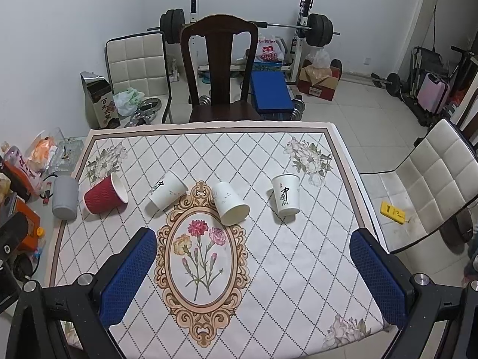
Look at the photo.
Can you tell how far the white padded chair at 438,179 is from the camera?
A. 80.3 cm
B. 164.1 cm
A. 80.3 cm
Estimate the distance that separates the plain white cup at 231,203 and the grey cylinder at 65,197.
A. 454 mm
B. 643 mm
A. 454 mm
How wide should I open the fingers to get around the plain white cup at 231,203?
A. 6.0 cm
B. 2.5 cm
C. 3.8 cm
A. 6.0 cm
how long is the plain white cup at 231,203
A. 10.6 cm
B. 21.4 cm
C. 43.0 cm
A. 10.6 cm
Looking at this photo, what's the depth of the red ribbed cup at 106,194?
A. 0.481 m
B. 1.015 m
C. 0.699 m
A. 0.481 m
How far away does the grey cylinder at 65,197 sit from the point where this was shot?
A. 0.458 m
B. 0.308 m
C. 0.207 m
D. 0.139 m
A. 0.458 m
